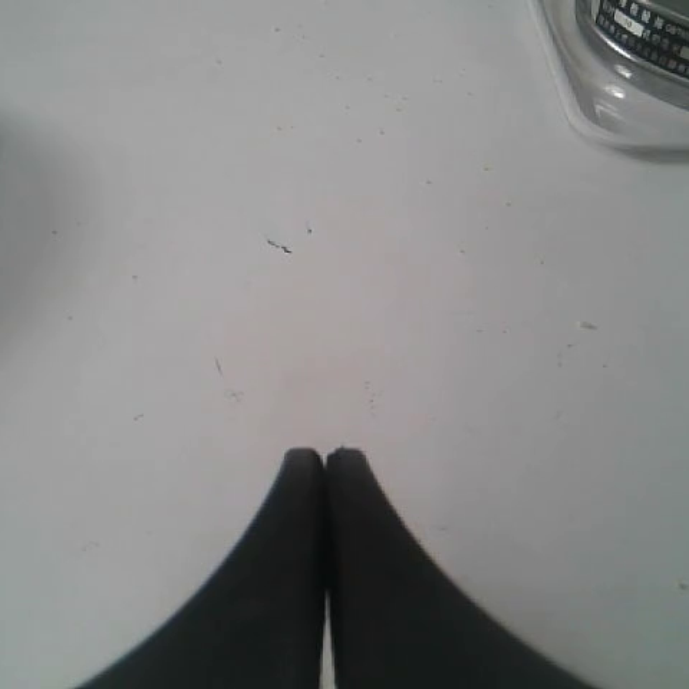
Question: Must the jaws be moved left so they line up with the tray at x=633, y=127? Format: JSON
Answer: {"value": false}

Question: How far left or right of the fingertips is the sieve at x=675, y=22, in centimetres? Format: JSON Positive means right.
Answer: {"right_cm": 17}

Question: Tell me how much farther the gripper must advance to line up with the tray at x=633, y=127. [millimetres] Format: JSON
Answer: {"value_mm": 272}

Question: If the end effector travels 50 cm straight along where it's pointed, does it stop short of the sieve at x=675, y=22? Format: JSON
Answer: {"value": false}

